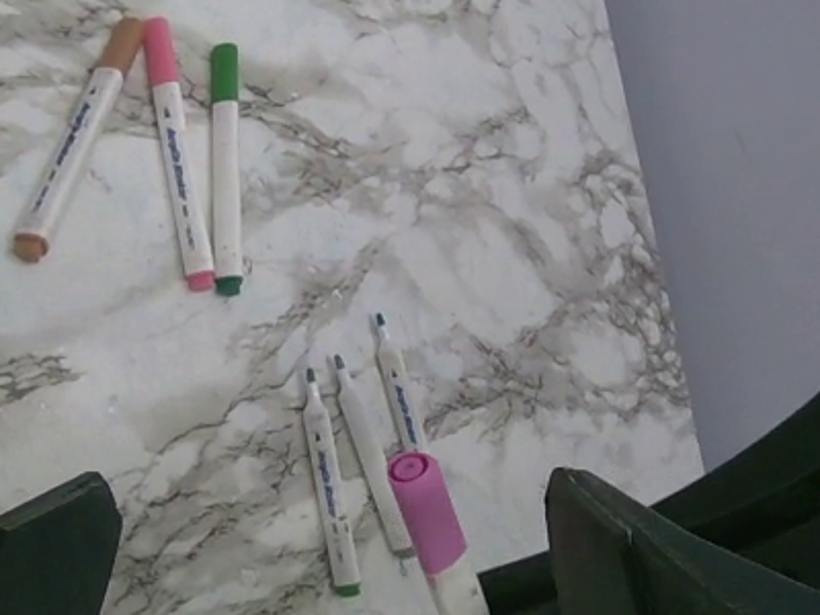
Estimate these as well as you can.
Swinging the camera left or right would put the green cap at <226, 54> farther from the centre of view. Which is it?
Right

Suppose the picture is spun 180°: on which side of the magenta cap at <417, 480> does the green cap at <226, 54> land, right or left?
Right

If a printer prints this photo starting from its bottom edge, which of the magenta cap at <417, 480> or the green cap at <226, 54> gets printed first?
The magenta cap

